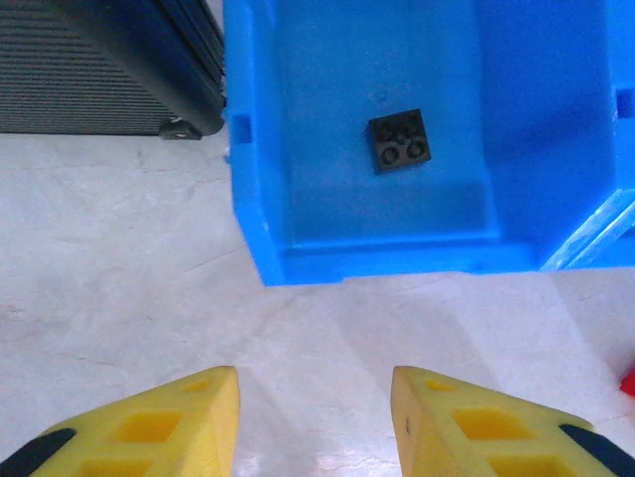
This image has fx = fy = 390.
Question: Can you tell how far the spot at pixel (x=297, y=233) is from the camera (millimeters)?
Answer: about 254 millimeters

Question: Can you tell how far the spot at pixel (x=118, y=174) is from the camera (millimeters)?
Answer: about 260 millimeters

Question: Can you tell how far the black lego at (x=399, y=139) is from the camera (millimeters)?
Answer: about 232 millimeters

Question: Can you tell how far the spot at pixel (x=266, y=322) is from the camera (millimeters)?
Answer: about 258 millimeters

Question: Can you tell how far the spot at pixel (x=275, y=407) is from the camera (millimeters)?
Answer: about 258 millimeters

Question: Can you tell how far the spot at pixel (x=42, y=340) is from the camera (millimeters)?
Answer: about 262 millimeters

